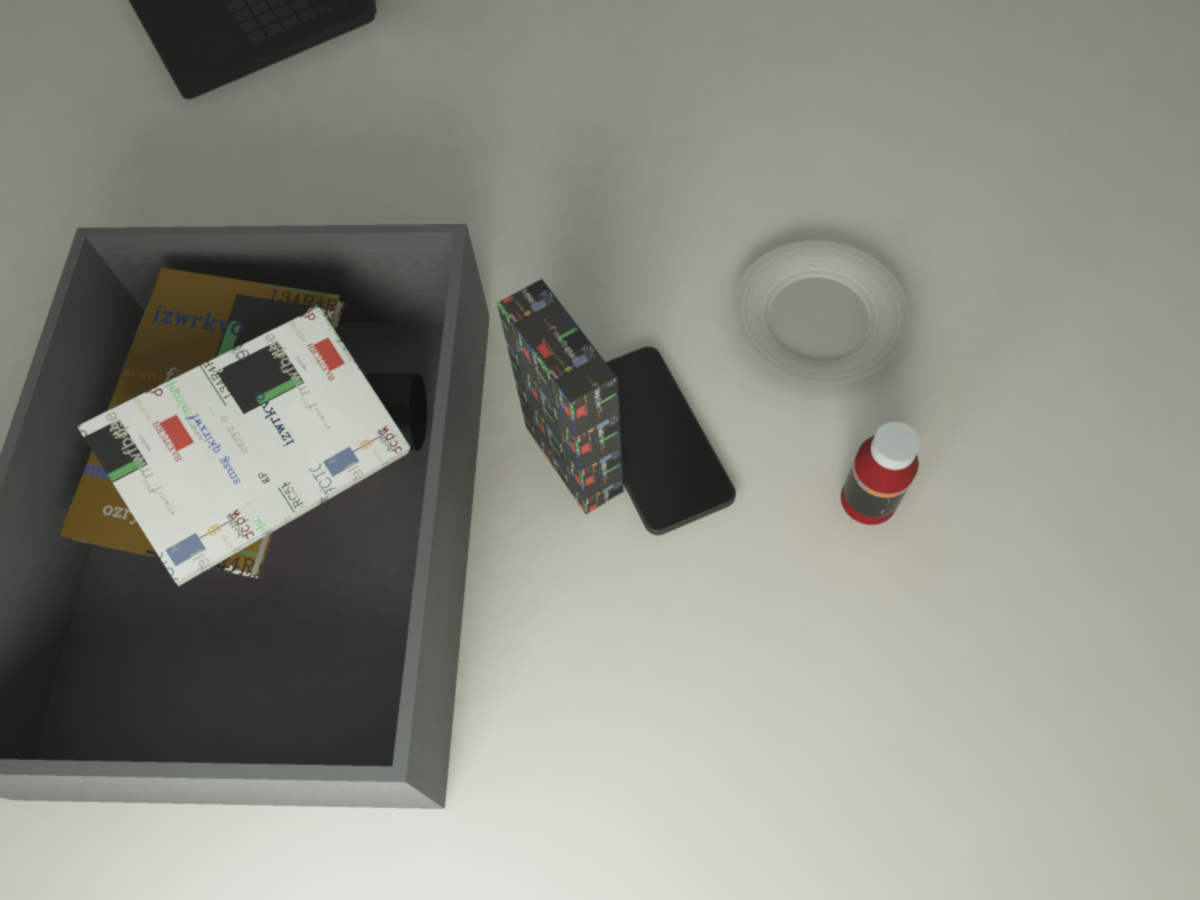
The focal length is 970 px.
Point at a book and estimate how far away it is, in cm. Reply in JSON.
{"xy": [244, 443], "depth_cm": 65.7}
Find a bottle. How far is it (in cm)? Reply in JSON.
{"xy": [881, 474], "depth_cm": 67.0}
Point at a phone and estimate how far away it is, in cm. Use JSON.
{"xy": [665, 447], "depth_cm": 76.2}
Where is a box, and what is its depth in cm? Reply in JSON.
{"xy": [565, 394], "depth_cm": 59.8}
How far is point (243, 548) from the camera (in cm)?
66.1
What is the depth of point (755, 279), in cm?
82.7
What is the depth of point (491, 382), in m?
0.806
